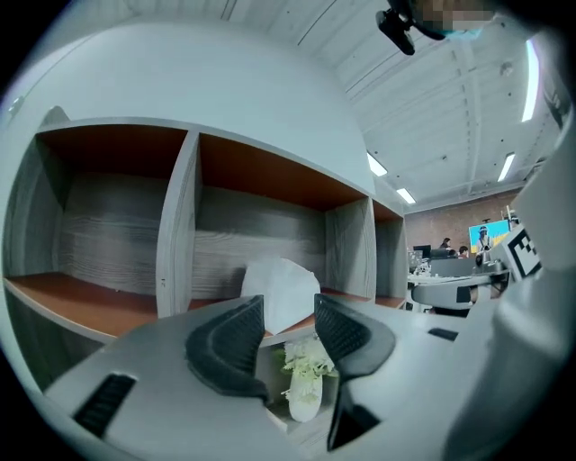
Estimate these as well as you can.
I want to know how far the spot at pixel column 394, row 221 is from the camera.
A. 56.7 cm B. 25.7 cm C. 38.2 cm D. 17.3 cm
C. 38.2 cm
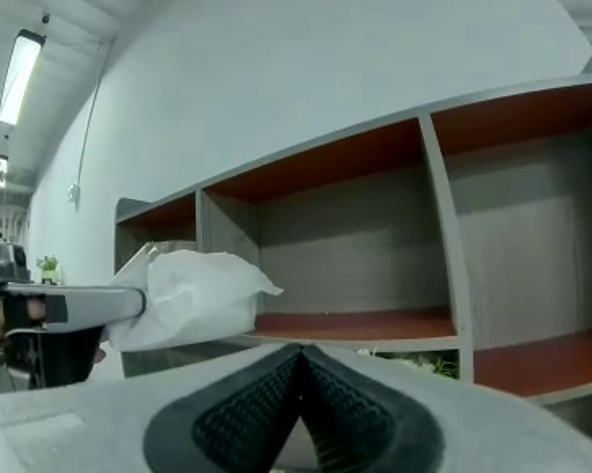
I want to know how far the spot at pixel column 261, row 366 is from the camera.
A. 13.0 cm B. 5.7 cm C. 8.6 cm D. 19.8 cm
C. 8.6 cm
